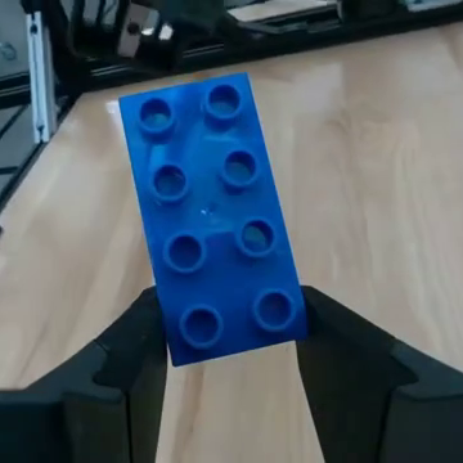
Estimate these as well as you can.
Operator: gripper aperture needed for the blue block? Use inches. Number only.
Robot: 1.3
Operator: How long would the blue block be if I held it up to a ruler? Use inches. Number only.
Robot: 2.6
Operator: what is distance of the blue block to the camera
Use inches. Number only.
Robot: 3.8
